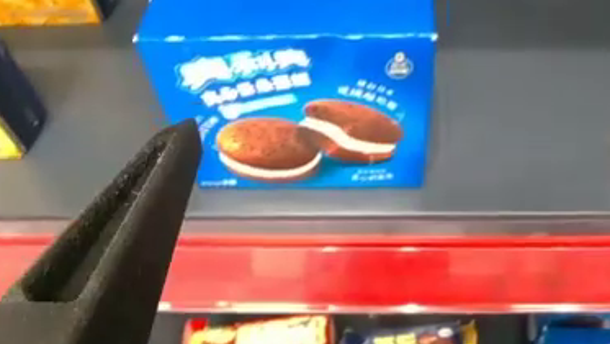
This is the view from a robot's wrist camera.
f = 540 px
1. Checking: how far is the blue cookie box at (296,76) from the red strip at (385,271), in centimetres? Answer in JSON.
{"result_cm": 9.5}
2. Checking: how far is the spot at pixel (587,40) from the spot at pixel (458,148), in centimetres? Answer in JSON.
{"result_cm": 11.6}
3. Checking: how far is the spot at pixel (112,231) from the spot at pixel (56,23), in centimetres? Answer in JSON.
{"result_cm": 28.5}
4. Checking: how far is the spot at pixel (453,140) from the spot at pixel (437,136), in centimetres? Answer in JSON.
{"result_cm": 0.8}
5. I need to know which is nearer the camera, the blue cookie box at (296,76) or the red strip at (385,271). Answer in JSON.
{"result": "blue cookie box"}
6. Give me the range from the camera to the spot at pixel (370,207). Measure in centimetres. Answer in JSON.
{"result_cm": 23.0}
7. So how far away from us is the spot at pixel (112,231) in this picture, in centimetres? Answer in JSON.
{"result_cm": 9.6}
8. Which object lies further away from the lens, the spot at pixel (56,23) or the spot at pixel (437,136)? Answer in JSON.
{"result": "spot at pixel (56,23)"}
